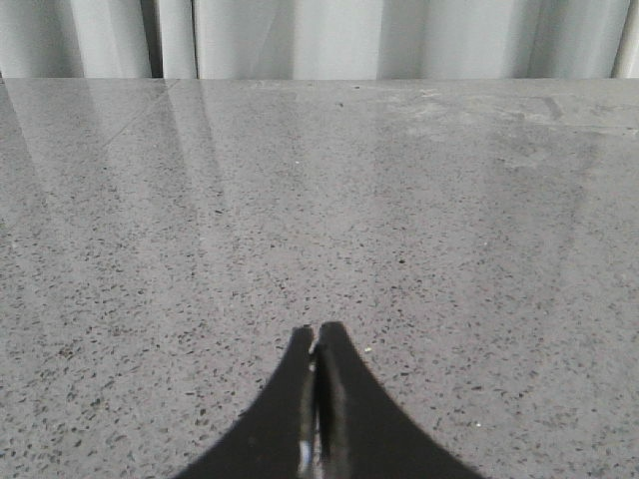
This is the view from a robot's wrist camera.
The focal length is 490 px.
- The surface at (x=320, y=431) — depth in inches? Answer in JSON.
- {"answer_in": 3.8}
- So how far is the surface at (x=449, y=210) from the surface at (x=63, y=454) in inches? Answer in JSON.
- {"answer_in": 9.8}
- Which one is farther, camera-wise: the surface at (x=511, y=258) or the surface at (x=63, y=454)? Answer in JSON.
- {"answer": "surface at (x=511, y=258)"}
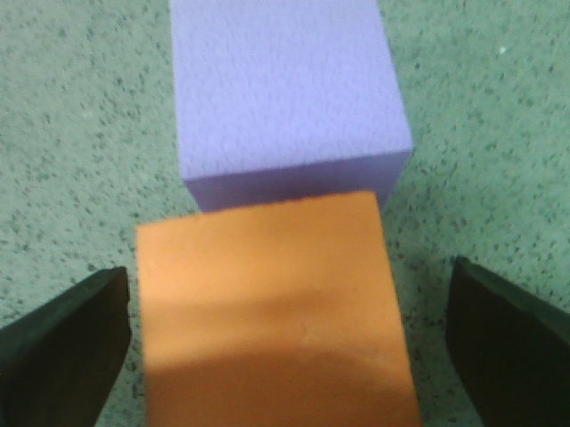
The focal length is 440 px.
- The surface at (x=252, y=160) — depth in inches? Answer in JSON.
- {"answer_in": 4.4}
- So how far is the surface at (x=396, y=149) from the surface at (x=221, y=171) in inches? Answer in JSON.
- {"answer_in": 1.8}
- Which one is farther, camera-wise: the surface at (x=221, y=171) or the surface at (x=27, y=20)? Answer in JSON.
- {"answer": "surface at (x=27, y=20)"}
